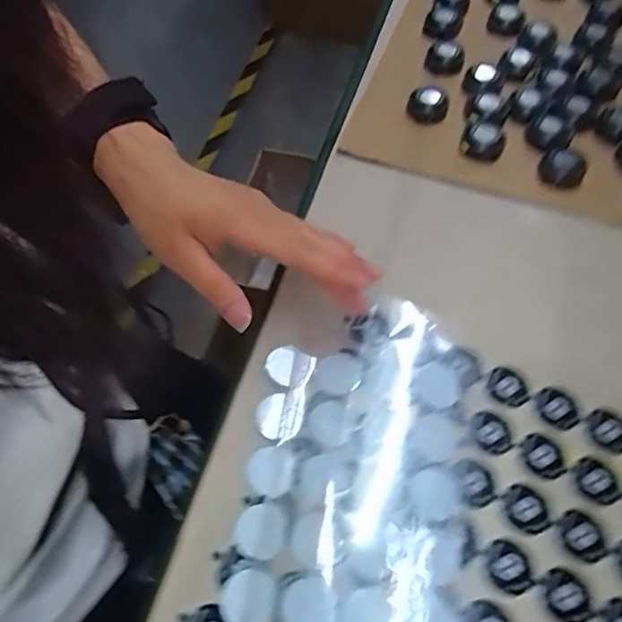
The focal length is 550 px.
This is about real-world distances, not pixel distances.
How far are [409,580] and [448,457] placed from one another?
0.063m

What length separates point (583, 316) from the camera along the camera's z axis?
0.451 meters

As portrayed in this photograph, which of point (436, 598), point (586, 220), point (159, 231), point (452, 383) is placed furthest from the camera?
point (586, 220)

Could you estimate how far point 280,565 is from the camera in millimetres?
263

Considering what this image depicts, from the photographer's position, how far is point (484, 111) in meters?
0.402

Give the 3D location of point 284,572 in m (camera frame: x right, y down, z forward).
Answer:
(-0.013, 0.124, 0.261)

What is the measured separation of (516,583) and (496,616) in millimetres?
18

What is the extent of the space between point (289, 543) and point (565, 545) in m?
0.133

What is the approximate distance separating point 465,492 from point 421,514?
26 millimetres

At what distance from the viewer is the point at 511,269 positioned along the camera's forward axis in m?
0.447

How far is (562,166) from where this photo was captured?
1.242ft

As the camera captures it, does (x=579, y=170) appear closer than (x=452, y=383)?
No

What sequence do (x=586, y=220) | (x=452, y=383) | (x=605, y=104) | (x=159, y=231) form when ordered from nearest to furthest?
(x=159, y=231)
(x=452, y=383)
(x=586, y=220)
(x=605, y=104)

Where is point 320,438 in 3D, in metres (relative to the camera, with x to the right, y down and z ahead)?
(0.005, 0.067, 0.291)

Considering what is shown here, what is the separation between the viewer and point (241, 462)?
28.3cm

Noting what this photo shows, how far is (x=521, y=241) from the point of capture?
41.5 centimetres

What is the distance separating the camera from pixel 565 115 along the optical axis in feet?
1.313

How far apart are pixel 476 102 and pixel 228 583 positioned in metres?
0.355

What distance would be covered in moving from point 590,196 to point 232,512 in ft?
0.992

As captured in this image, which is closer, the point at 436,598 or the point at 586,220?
the point at 436,598

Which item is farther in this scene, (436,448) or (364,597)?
(436,448)

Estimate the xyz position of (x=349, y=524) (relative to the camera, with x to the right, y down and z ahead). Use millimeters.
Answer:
(19, 104, 270)

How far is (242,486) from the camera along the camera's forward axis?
0.913ft
